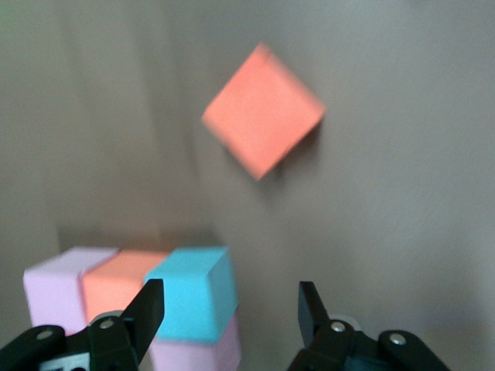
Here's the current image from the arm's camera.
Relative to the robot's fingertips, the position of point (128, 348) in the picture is lower.
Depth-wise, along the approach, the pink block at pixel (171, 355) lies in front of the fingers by 9 centimetres.
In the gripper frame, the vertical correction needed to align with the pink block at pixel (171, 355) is 9 centimetres down.
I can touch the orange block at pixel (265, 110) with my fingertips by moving 2 centimetres right, 11 centimetres up and 5 centimetres forward.
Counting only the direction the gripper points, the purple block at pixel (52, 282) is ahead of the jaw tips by 11 centimetres.
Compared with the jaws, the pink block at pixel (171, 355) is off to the left.
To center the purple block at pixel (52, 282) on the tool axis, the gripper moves 18 centimetres left and 4 centimetres down.
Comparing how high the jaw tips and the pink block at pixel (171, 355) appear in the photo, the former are higher.
